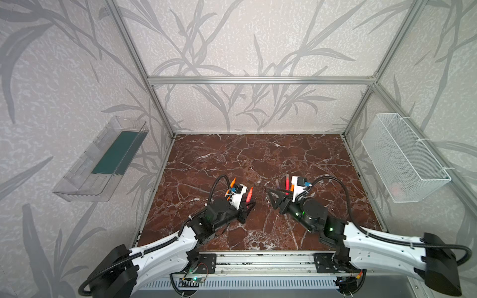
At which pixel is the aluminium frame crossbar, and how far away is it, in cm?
(235, 80), 97.5 cm
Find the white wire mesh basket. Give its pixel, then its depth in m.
(408, 169), 0.642 m
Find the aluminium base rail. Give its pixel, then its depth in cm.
(324, 265), 74.5 cm
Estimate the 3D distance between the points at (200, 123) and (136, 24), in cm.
58.7
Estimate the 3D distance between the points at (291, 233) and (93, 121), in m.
0.915
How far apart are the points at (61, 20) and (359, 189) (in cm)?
135.7
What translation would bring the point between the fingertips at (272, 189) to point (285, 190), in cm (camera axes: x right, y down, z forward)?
5.1, 0.5, 0.0
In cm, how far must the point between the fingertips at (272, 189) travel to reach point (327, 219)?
22.1
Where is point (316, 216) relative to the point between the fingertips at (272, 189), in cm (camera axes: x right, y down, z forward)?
10.4, 3.4, -19.7
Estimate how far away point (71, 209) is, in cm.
58.3
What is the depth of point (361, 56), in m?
0.893
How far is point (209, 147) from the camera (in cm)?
116.4
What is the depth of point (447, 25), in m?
0.637
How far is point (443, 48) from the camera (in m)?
0.654
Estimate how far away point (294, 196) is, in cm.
64.6
